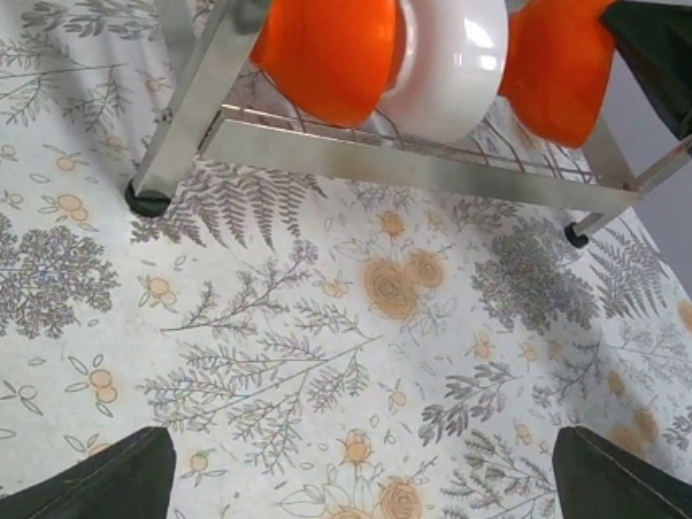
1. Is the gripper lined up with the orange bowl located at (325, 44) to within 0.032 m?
No.
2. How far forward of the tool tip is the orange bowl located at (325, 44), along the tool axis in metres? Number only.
0.265
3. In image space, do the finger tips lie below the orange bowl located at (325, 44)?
Yes.
